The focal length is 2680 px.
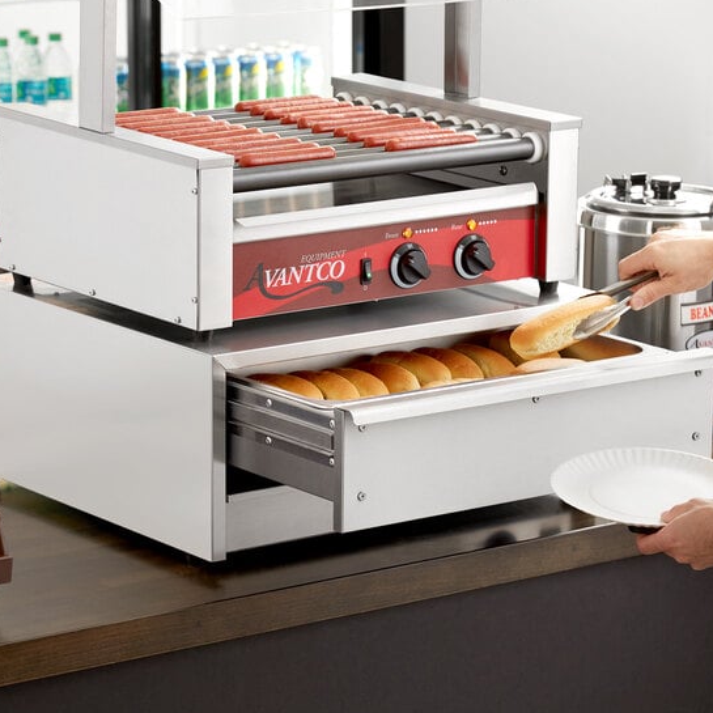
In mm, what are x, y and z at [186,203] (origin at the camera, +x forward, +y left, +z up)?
(3076, 195, 176)

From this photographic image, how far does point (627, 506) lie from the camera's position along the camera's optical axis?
10.5ft

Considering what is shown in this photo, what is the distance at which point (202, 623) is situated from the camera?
299 cm

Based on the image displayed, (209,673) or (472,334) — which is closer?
(209,673)

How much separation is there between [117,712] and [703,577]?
0.99m

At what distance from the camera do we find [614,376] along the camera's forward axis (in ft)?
10.9

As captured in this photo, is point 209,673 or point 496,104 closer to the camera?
point 209,673

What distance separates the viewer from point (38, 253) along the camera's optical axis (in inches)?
136

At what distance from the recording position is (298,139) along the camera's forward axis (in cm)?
349

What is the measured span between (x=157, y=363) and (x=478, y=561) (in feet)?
1.49

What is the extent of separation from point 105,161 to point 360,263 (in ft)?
1.15

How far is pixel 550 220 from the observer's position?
11.8ft

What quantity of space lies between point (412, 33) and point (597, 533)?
418 centimetres

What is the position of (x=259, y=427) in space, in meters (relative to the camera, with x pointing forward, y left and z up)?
(3.08, 0.11, -0.08)

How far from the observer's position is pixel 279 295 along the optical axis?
3.25m

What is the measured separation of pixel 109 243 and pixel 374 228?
1.10 feet

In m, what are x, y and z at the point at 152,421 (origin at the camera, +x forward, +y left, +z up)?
(3.22, 0.25, -0.08)

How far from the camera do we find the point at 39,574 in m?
3.13

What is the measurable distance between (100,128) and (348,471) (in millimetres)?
562

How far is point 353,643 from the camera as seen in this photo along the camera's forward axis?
3.20m
